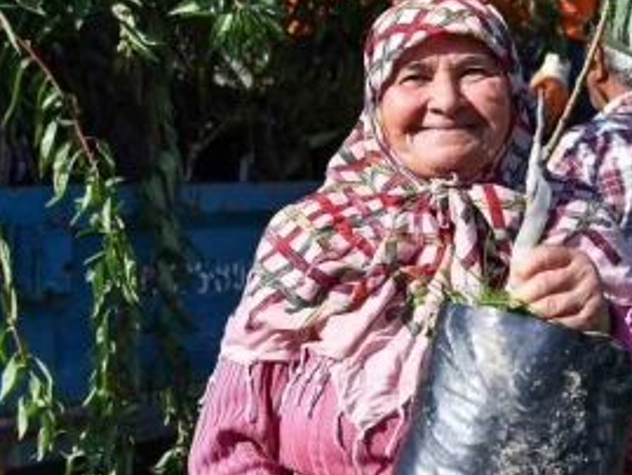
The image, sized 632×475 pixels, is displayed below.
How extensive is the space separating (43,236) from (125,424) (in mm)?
404

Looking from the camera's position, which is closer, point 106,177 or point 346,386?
point 346,386

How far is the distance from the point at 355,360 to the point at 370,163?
0.28 metres

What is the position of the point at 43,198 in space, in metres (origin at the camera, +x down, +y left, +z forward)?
(-0.08, 0.54, 2.91)

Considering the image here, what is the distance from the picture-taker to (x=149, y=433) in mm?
3101

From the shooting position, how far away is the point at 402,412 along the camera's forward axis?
5.90 feet

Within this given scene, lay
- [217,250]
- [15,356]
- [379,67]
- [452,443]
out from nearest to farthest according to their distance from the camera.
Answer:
1. [452,443]
2. [379,67]
3. [15,356]
4. [217,250]

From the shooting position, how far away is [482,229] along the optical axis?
1.83 meters

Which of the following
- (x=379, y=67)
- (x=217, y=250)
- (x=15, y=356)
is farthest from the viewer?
(x=217, y=250)

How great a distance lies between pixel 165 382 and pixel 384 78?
1.24 meters

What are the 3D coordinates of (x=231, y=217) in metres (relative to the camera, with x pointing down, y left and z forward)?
(-0.05, 0.19, 3.34)

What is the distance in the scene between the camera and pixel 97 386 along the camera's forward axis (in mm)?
2769

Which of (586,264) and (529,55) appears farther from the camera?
(529,55)

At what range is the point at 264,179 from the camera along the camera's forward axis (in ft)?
11.9

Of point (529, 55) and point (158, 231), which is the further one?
point (529, 55)

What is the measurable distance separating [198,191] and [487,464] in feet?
5.73

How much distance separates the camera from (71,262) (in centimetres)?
296

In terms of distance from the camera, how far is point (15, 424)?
292 centimetres

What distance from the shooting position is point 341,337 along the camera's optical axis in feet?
6.08

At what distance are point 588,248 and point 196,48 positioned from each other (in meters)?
1.70

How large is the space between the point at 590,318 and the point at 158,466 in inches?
60.0

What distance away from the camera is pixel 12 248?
9.35ft

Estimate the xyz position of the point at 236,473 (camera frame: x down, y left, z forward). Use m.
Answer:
(0.31, 0.10, 1.91)
